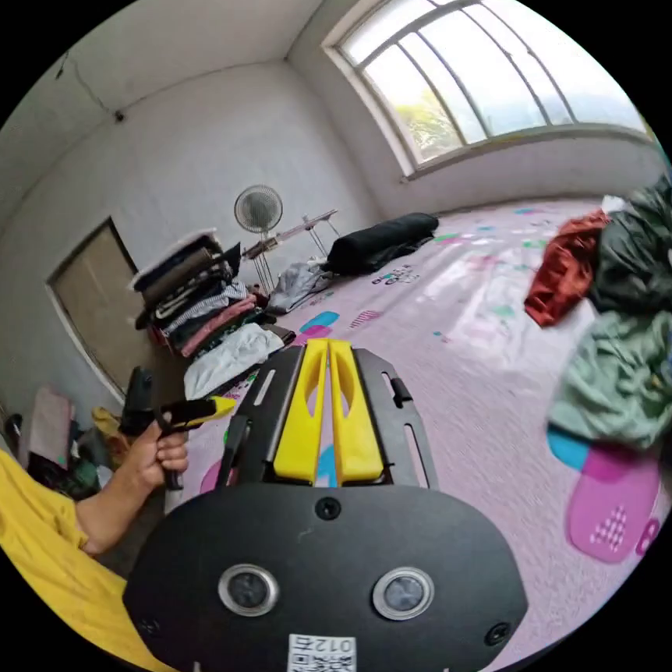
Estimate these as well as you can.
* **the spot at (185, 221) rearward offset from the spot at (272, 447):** 1.561 metres
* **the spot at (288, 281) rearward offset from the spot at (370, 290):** 0.495 metres
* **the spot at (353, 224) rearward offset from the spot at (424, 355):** 2.035 metres
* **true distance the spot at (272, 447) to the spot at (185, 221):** 2.386 metres
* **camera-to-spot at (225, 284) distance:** 0.904 metres
